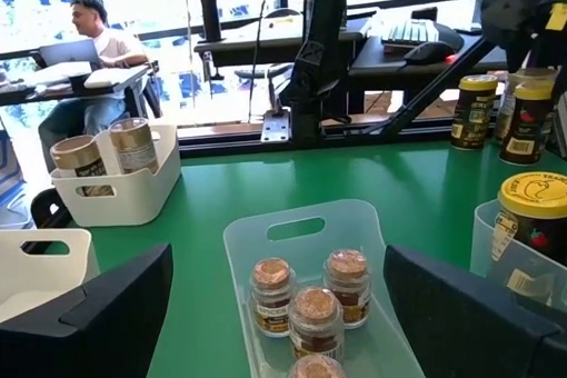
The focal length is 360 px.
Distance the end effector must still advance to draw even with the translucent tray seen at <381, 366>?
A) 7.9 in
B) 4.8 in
B) 4.8 in

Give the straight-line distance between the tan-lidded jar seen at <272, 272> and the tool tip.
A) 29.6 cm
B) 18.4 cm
B) 18.4 cm

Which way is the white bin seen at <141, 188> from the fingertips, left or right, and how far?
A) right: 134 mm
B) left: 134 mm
B) left: 134 mm

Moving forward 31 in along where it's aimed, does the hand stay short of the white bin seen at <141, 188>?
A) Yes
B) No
B) No

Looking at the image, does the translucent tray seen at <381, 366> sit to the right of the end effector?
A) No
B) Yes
B) Yes

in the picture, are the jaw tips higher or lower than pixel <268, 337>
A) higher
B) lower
A) higher

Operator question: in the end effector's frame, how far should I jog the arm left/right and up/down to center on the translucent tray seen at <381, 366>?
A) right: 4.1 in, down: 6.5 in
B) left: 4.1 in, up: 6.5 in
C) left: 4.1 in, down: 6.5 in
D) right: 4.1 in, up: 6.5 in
A) right: 4.1 in, down: 6.5 in

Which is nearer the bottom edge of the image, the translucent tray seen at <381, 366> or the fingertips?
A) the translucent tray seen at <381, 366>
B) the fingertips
A) the translucent tray seen at <381, 366>

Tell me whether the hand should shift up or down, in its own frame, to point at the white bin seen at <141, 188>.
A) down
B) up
A) down

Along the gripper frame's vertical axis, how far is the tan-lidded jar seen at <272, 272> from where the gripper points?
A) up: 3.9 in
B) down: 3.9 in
B) down: 3.9 in

